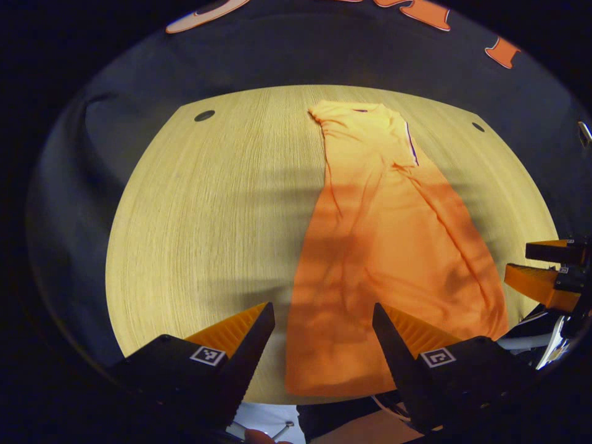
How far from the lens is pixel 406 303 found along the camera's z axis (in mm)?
183

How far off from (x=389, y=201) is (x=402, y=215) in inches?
1.20

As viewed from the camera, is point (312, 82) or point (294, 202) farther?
point (312, 82)

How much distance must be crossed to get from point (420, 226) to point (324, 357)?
0.742ft

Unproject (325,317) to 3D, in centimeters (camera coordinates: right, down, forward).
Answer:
(3.0, 12.0, 19.2)

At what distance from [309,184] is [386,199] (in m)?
0.115

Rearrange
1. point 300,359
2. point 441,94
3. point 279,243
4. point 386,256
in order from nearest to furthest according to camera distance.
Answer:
point 300,359, point 386,256, point 279,243, point 441,94

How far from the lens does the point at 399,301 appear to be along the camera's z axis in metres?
0.185

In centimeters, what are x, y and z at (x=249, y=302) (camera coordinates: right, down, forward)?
(-5.9, 10.8, 21.5)

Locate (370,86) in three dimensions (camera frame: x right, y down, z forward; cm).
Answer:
(20.9, -49.0, 44.5)

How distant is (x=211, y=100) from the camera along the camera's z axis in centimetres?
48.4

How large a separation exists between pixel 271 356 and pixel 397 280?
0.183 m

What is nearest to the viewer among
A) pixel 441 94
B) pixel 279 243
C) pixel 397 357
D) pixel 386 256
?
pixel 397 357

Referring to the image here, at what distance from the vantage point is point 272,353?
0.597ft

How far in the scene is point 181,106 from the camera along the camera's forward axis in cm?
49.3

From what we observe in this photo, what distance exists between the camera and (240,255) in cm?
24.4

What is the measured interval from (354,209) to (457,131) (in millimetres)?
459

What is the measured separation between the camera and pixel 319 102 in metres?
0.405

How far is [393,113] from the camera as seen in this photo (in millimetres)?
370

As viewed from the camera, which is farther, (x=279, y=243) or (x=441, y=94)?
(x=441, y=94)

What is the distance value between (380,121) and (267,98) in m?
0.317

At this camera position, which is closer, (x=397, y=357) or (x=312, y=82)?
(x=397, y=357)

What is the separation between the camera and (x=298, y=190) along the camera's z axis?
0.283 metres
